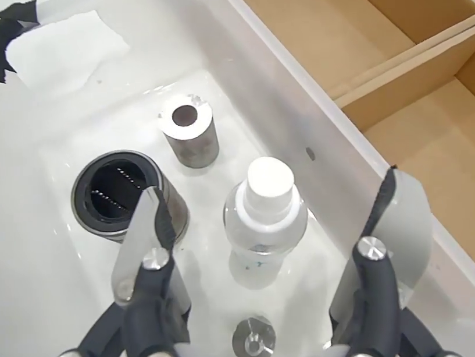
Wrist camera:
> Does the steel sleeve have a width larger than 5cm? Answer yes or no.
No
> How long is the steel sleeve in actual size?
Approximately 5.9cm
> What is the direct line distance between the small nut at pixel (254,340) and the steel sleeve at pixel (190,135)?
Approximately 14.9cm
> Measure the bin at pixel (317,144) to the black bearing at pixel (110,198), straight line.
Approximately 13.8cm
